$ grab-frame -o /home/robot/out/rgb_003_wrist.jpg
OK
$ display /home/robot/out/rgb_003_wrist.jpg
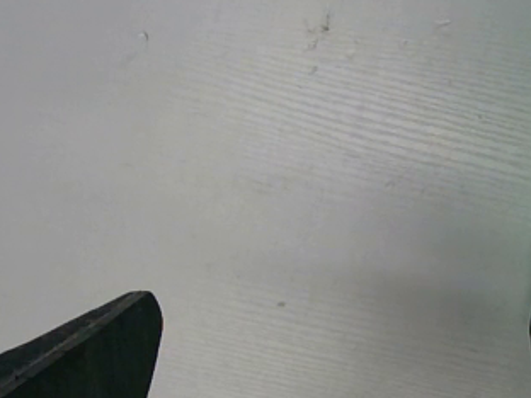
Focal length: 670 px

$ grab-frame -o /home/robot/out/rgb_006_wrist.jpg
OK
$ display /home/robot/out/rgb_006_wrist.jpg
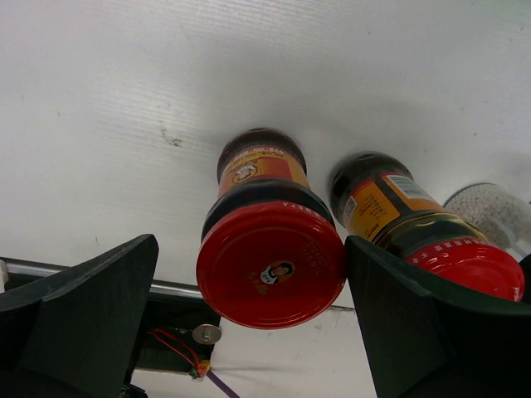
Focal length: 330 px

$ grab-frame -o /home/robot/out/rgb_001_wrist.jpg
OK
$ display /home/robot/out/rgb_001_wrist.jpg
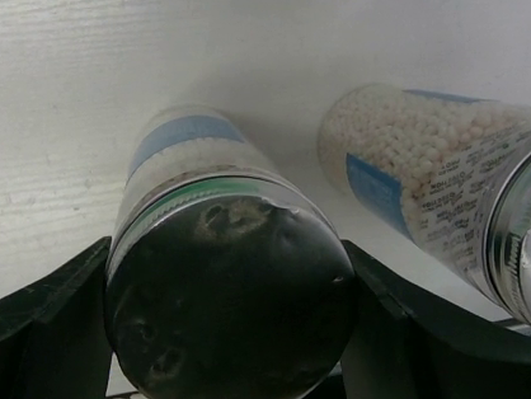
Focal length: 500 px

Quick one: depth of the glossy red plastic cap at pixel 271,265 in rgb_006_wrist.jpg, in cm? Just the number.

13.3

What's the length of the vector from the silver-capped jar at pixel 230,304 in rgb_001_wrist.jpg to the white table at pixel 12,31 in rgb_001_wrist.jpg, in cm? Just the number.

17.8

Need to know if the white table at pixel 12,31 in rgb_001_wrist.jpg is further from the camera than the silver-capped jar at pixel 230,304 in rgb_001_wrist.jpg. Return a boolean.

True

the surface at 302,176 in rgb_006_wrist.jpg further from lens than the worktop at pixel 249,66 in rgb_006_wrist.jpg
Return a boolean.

False

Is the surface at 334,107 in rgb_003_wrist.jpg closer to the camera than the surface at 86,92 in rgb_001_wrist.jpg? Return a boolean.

False

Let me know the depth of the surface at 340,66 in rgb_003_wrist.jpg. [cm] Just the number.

34.2

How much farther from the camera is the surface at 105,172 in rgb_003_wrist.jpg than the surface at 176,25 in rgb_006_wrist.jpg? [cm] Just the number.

16.8

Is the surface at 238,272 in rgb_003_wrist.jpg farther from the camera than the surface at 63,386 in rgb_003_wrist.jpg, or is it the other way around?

surface at 238,272 in rgb_003_wrist.jpg

